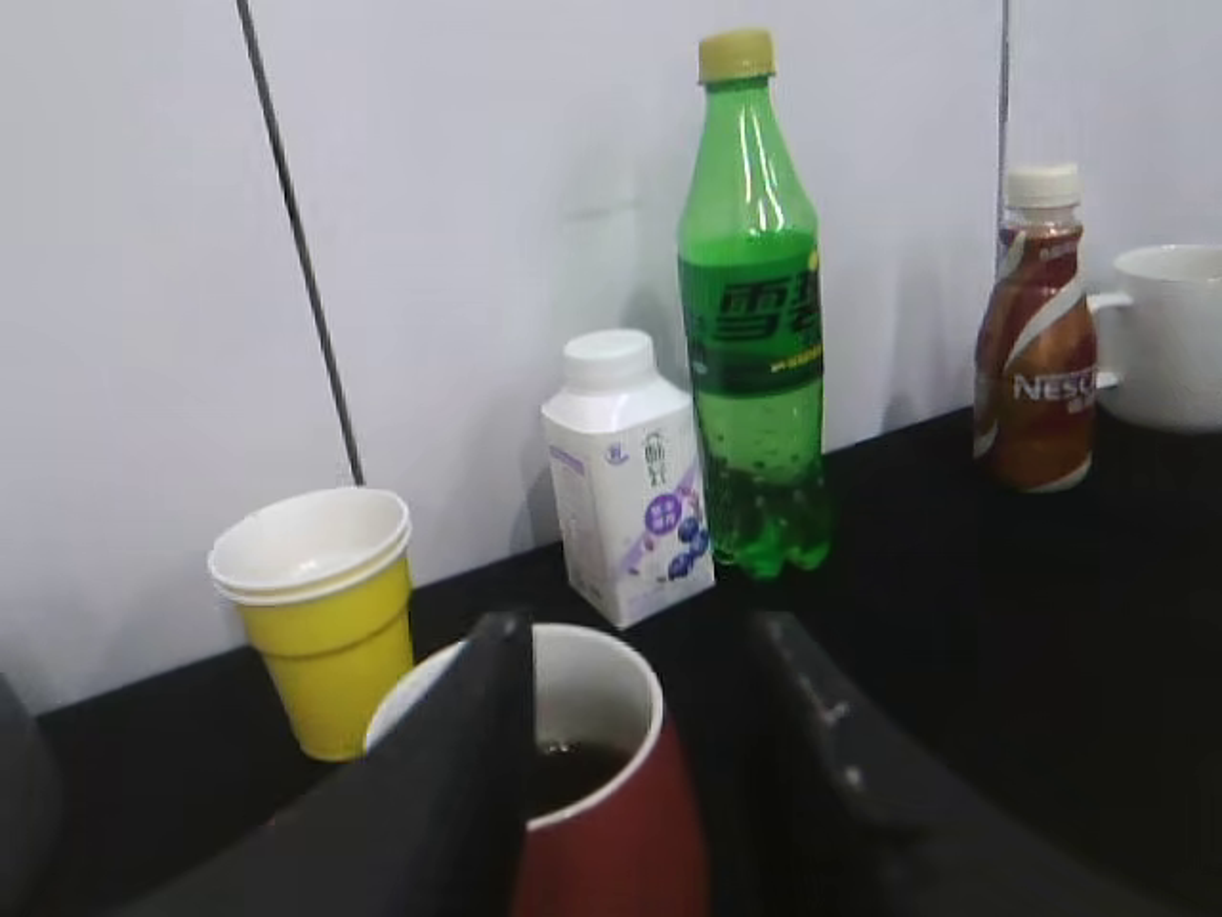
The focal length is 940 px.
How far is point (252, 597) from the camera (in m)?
0.319
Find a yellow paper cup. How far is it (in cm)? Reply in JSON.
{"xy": [321, 616], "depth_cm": 32.2}
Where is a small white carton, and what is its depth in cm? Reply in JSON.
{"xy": [631, 480], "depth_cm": 39.0}
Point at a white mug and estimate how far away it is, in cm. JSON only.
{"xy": [1169, 335], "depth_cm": 51.1}
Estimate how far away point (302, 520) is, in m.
0.370
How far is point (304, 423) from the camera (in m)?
0.410
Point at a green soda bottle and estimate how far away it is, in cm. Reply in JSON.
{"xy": [755, 325], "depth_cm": 38.5}
